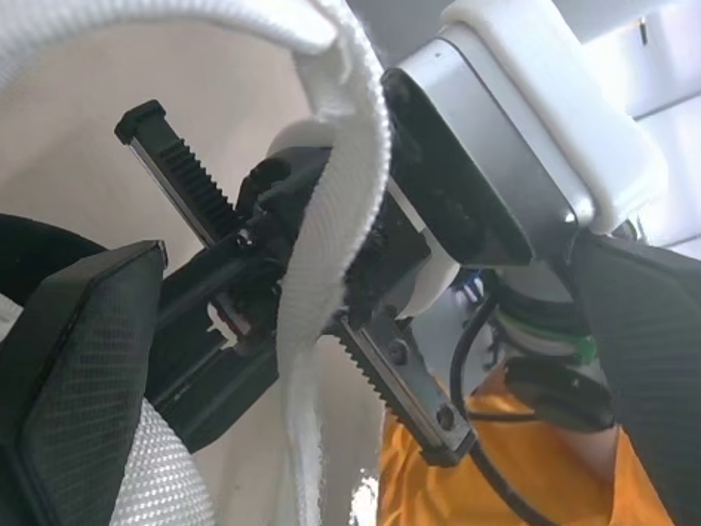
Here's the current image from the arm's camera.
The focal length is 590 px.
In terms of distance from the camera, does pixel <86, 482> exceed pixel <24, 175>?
No.

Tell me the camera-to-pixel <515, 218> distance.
97 mm.

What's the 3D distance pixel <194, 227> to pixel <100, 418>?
82 mm.

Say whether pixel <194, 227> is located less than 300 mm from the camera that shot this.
Yes.

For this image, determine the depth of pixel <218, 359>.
130 mm.

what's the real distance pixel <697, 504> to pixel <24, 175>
164 mm.

